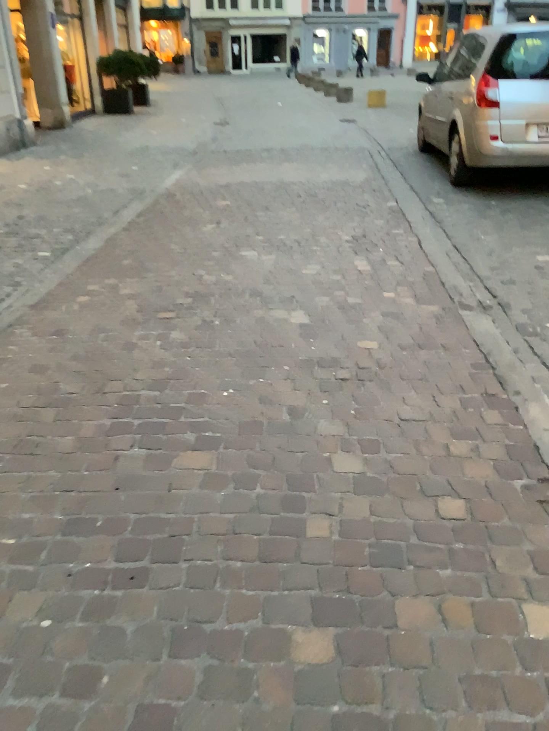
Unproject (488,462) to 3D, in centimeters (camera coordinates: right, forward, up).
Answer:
(77, 216, -38)

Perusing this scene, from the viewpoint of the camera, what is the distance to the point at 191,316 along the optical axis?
342 centimetres

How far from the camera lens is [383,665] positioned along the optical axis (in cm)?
142

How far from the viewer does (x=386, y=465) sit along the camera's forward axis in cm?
214

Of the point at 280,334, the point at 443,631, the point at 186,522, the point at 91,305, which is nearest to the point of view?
the point at 443,631

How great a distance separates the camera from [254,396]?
2588 millimetres

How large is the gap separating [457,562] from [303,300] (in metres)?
2.12

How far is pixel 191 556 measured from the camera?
1.75 m

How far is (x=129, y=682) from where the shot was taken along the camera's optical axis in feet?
4.58

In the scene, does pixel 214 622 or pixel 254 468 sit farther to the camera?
pixel 254 468

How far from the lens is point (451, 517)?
190cm

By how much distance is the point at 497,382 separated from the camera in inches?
107

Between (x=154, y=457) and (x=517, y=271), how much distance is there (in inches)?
119

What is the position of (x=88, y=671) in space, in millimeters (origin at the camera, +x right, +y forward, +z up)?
(-436, 1425, -741)

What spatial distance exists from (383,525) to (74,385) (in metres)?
1.58

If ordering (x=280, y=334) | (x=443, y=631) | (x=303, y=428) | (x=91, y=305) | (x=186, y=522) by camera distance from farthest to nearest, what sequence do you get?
(x=91, y=305)
(x=280, y=334)
(x=303, y=428)
(x=186, y=522)
(x=443, y=631)

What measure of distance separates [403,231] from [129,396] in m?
3.14

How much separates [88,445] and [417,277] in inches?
99.4

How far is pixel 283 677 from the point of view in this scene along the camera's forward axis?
1.40m

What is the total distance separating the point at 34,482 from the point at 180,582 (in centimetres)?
75

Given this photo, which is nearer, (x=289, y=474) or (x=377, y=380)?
(x=289, y=474)

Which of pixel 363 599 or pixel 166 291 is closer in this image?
pixel 363 599

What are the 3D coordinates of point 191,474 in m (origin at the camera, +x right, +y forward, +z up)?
(-0.29, 2.11, -0.41)
